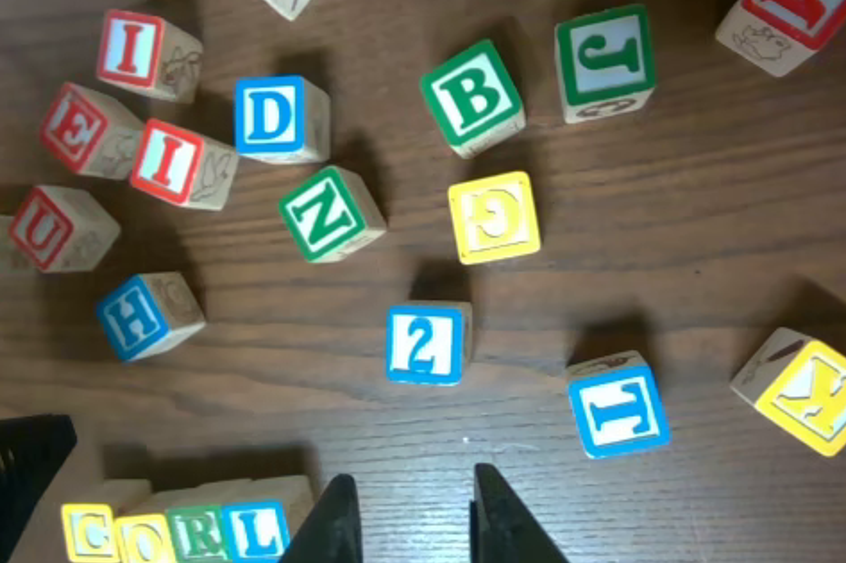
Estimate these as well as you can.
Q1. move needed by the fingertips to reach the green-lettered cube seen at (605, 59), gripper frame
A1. Right: 7.1 cm, up: 6.6 cm and forward: 14.6 cm.

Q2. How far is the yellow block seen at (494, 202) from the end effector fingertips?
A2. About 14.3 cm.

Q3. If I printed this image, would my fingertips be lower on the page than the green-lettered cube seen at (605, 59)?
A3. Yes.

